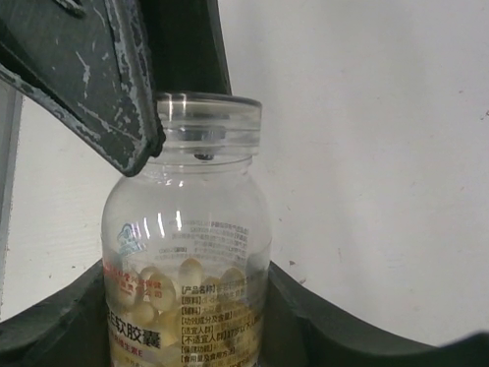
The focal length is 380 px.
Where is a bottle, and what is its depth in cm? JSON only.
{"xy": [186, 223], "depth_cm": 9.6}
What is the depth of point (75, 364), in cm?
8.9
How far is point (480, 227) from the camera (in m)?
0.280
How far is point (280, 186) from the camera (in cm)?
31.1
